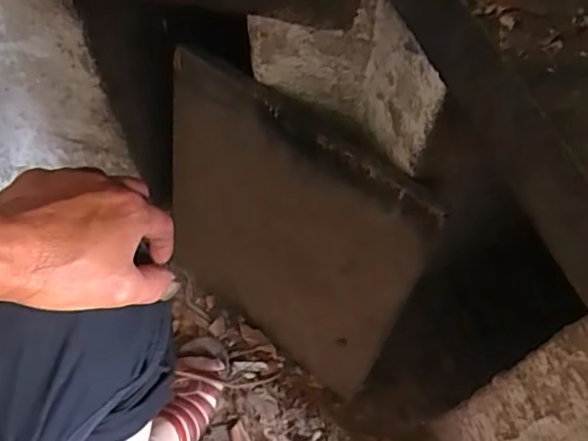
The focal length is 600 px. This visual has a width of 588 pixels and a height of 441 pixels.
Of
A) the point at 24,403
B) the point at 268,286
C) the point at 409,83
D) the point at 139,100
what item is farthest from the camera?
the point at 268,286

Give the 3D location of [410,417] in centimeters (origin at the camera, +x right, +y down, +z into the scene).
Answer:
(13.2, 22.3, 67.8)

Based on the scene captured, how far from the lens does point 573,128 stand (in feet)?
0.734

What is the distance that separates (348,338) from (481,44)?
405 mm

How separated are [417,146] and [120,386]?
25.2cm

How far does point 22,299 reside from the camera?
0.955ft

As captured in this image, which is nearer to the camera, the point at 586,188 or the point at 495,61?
the point at 586,188

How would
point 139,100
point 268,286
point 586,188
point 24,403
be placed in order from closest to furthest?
point 586,188 → point 24,403 → point 139,100 → point 268,286

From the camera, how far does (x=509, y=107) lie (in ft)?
0.808

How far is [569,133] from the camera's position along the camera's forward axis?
224mm

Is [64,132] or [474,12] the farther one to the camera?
[64,132]

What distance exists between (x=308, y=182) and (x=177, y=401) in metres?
0.295

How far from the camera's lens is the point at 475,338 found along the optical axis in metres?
0.694

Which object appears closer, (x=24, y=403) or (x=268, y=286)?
(x=24, y=403)

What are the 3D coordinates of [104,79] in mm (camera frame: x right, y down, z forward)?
(-176, -131, 556)

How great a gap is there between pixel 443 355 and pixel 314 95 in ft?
1.217

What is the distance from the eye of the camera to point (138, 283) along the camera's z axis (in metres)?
0.318

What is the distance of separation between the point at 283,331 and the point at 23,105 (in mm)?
365

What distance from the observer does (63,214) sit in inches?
11.94

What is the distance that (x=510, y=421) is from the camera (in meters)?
0.455

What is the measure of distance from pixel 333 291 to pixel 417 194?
6.31 inches

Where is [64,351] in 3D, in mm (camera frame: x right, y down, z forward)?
(-119, 68, 310)

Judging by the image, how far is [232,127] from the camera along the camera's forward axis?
0.538 m
